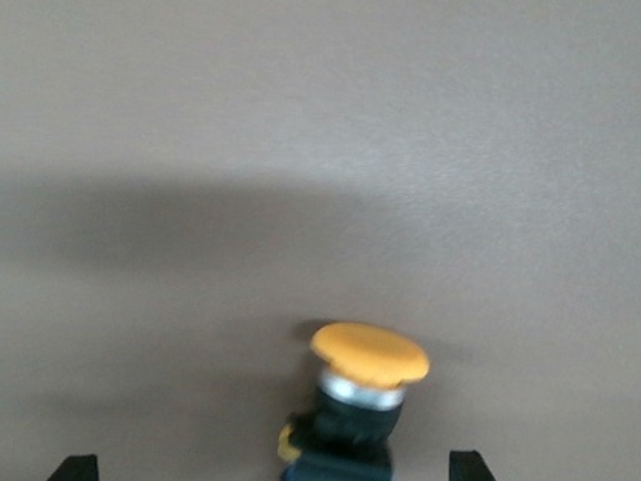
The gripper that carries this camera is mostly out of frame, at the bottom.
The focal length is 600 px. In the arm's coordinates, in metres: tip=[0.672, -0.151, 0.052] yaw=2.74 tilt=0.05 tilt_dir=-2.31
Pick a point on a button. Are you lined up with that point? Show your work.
Button: pixel (350, 452)
Going straight down, the gripper lands at: (280, 399)
Offset right in the image: about 0.024 m
Offset up in the image: about -0.010 m
Image right, in the arm's axes = (cos(yaw), sin(yaw)) = (cos(2.74), sin(2.74)) = (-0.920, 0.391)
Image up, in the arm's axes = (-sin(yaw), cos(yaw)) = (-0.391, -0.920)
Move = offset right * image right + offset up * image up = 0.024 * (-0.920, 0.391) + (-0.010) * (-0.391, -0.920) = (-0.018, 0.019) m
New position = tip + move = (0.672, -0.151) + (-0.018, 0.019) = (0.654, -0.132) m
Distance to move = sqrt((-0.018)^2 + 0.019^2) = 0.026 m
Lined up (within 0.02 m)? 0.026 >= 0.02, so no
